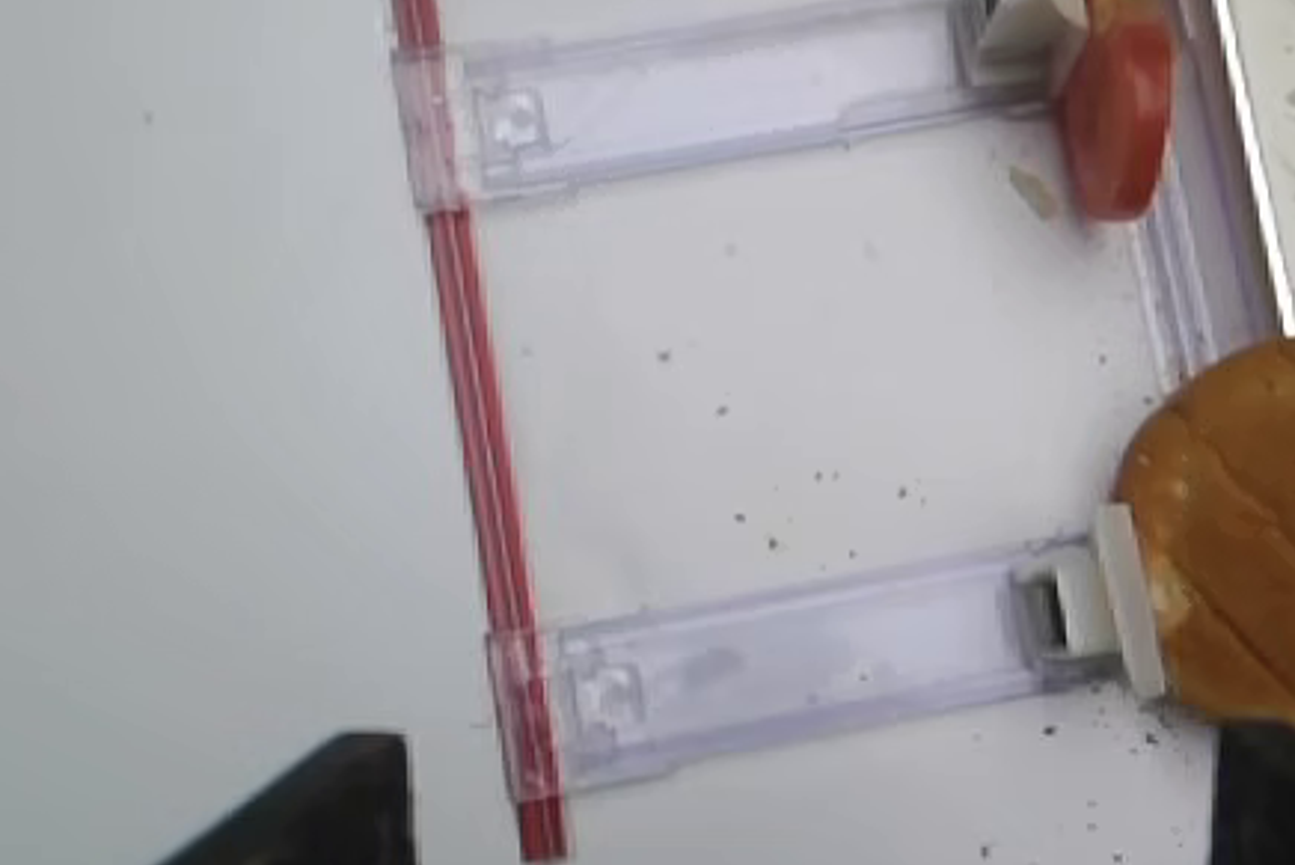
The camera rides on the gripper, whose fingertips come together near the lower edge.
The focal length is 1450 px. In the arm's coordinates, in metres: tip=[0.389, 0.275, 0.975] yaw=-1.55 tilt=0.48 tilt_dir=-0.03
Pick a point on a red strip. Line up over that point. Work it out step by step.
Red strip: pixel (542, 777)
Where the gripper would land: (777, 711)
Gap right in the image: about -0.054 m
Gap up in the image: about -0.014 m
Image right, in the arm's axes = (cos(yaw), sin(yaw)) = (cos(-1.55), sin(-1.55)) = (0.021, -1.000)
Image up, in the arm's axes = (-sin(yaw), cos(yaw)) = (1.000, 0.021)
Move = gap right * image right + gap up * image up = -0.054 * (0.021, -1.000) + (-0.014) * (1.000, 0.021) = (-0.015, 0.054) m
Goal = tip + move = (0.389, 0.275) + (-0.015, 0.054) = (0.374, 0.329) m
Length of the move = sqrt((-0.015)^2 + 0.054^2) = 0.056 m
Lined up already (within 0.02 m)? 0.056 >= 0.02, so no
